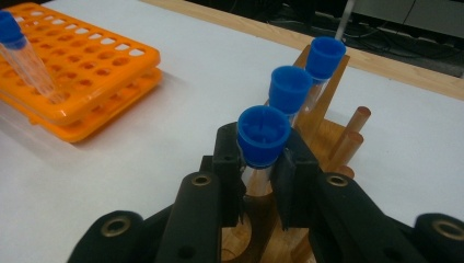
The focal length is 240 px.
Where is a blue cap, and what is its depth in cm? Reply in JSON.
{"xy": [327, 50], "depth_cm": 11.6}
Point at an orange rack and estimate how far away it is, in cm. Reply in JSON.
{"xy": [101, 65], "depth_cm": 23.3}
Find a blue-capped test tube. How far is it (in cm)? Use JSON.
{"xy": [16, 50], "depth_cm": 15.9}
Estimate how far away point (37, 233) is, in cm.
17.1
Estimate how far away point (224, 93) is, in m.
0.28
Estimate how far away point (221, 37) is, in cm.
37.7
